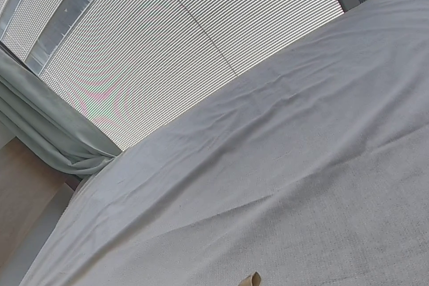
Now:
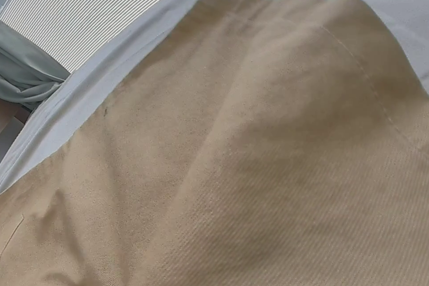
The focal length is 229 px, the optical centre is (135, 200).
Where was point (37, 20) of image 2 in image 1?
[91, 97]
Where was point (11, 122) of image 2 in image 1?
[61, 189]
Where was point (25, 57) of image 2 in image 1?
[78, 132]
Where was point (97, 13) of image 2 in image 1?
[149, 96]
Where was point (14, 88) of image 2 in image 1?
[66, 160]
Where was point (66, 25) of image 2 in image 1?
[119, 104]
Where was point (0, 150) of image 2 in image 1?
[48, 219]
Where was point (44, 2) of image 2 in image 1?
[98, 81]
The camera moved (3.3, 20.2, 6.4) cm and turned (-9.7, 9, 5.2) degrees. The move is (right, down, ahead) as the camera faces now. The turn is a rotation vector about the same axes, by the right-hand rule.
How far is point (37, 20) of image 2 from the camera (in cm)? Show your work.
In image 1: (91, 97)
Lens distortion: too large to triangulate
Estimated depth ≈ 87.6 cm
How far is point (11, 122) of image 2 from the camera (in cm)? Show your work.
In image 1: (61, 189)
Lens distortion: too large to triangulate
Estimated depth ≈ 111.3 cm
